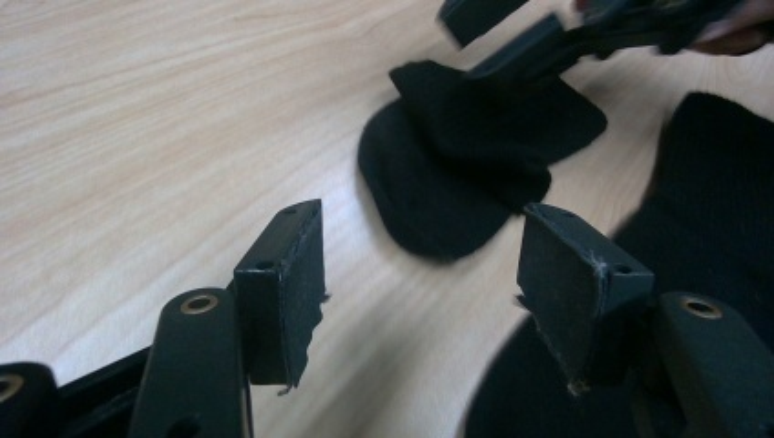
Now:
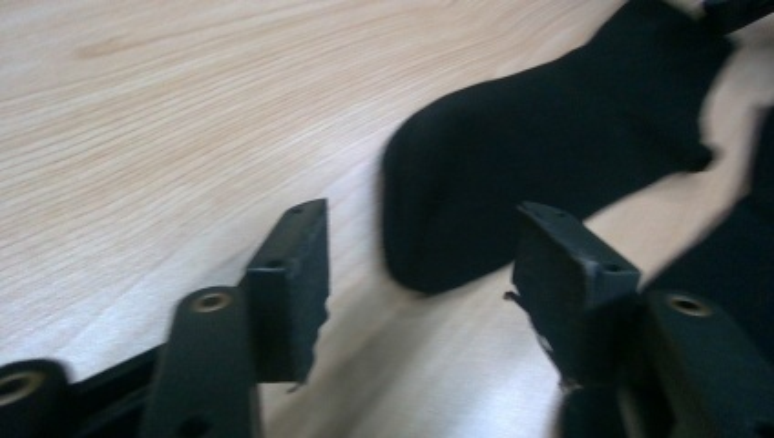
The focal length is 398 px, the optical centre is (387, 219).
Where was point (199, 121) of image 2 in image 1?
[98, 166]
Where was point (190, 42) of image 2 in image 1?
[95, 90]
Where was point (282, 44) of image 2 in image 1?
[189, 86]
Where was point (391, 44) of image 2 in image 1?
[302, 77]
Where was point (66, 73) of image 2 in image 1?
out of view
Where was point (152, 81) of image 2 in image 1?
[51, 130]
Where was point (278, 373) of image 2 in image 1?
on the gripper
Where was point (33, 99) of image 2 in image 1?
out of view
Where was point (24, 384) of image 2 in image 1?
on the gripper
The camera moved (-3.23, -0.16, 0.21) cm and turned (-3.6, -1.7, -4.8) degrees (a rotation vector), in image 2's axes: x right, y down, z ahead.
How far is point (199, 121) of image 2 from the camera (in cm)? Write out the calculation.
In image 1: (98, 166)
Lens distortion: small
Without the rotation = (98, 166) rotated by (3.6, 1.7, 4.8) degrees = (119, 118)
Disparity in x = 119 − 199 = -80 px
Pixels from centre = 119 − 387 = -268 px
Depth = (focal length × move right − pixels from centre × move ahead) ÷ disparity = (398 × (-3.23) − (-268) × 0.21) ÷ (-80) = (-1285.54 − (-56.28)) ÷ (-80) = -1229.26 ÷ (-80) = 15.4 cm
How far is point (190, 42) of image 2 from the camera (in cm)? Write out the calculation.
In image 1: (95, 90)
Lens distortion: small
Without the rotation = (95, 90) rotated by (3.6, 1.7, 4.8) degrees = (119, 41)
Disparity in x = 119 − 190 = -71 px
Pixels from centre = 119 − 387 = -268 px
Depth = (focal length × move right − pixels from centre × move ahead) ÷ disparity = (398 × (-3.23) − (-268) × 0.21) ÷ (-71) = (-1285.54 − (-56.28)) ÷ (-71) = -1229.26 ÷ (-71) = 17.3 cm
